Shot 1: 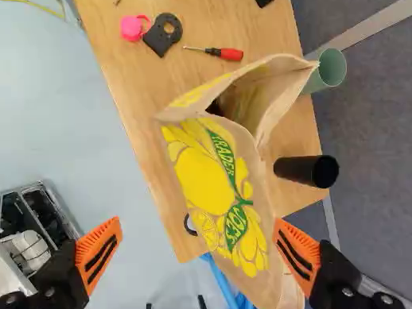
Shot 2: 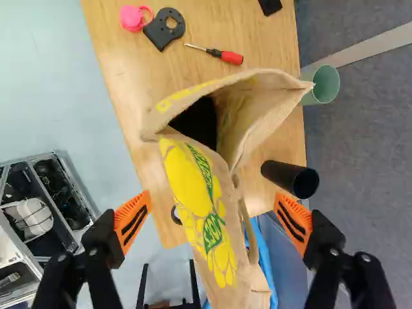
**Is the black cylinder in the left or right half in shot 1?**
Right

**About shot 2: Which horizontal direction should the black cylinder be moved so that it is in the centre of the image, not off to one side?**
Left

